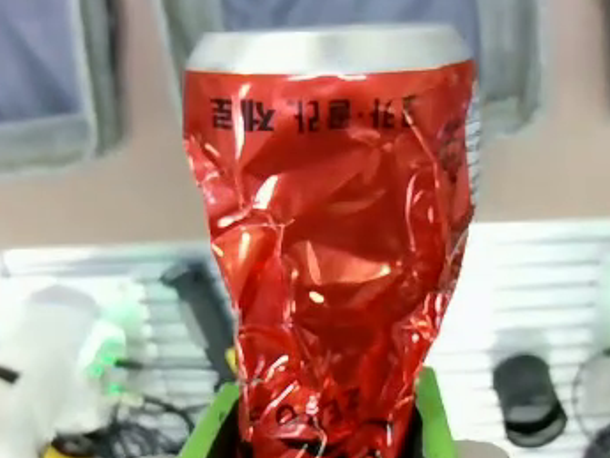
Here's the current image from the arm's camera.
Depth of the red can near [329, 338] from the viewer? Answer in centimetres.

About 11.2 cm.

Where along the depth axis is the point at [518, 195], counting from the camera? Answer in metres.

About 0.577 m.

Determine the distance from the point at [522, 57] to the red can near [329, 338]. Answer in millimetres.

About 451 mm.

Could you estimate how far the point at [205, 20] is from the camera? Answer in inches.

About 20.6 in.

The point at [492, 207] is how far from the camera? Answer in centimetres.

About 58.3 cm.

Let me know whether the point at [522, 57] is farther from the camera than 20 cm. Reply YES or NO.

YES.

